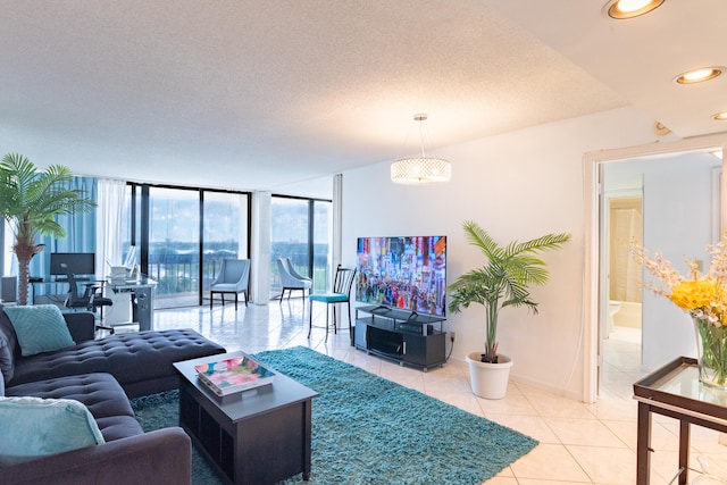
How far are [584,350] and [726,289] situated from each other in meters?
1.87

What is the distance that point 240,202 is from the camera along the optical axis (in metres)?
8.17

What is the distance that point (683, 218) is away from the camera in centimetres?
374

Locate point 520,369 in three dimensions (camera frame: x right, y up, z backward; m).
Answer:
(1.45, -1.17, -3.60)

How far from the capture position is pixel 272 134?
3887mm

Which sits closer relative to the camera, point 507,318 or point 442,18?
point 442,18

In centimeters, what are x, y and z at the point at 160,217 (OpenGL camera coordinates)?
(-377, 46, -725)

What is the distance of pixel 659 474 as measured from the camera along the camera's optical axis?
2.17 meters

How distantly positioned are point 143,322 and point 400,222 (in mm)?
3726

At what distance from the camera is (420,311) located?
13.6 ft

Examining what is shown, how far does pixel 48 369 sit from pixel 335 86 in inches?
104

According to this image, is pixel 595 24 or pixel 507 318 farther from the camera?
pixel 507 318

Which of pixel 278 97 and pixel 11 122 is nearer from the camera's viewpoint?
pixel 278 97

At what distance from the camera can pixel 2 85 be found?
2697mm

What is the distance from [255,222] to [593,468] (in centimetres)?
712

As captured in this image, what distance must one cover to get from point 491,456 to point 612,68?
2116mm

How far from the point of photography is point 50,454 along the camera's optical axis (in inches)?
49.2

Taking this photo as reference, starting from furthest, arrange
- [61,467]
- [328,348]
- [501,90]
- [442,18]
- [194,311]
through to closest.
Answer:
[194,311], [328,348], [501,90], [442,18], [61,467]

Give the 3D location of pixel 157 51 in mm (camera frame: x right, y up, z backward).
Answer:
(-1167, 1081, -2211)

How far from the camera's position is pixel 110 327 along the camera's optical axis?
5.19 meters

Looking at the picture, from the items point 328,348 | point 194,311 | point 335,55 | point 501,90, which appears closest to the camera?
point 335,55

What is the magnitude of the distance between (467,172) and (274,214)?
5.27 meters

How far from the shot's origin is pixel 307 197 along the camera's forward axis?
8859mm
